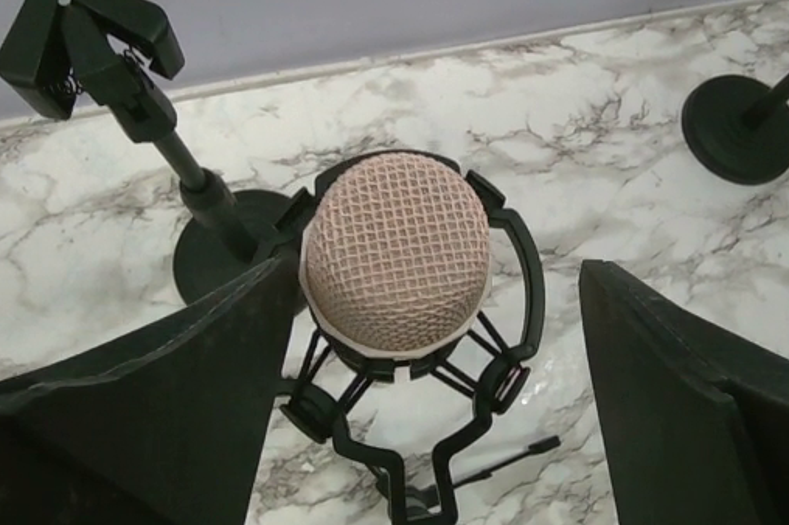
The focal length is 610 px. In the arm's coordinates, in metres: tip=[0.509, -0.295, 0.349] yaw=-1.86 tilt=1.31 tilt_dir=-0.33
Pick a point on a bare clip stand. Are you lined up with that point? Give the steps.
Bare clip stand: pixel (55, 56)
Where the gripper would land if lowered vertically: (442, 276)
Error right in the image ≈ -0.121 m
Error up in the image ≈ 0.077 m
Image right, in the arm's axes = (cos(yaw), sin(yaw)) = (cos(-1.86), sin(-1.86)) = (-0.285, -0.958)
Image up, in the arm's axes = (-sin(yaw), cos(yaw)) = (0.958, -0.285)
Move = error right × image right + error up × image up = -0.121 × (-0.285, -0.958) + 0.077 × (0.958, -0.285) = (0.108, 0.094) m
Target = tip + move = (0.509, -0.295) + (0.108, 0.094) = (0.617, -0.201) m
Distance to move = √(0.108² + 0.094²) = 0.143 m
Lined up (within 0.02 m)? 0.143 ≥ 0.02, so no
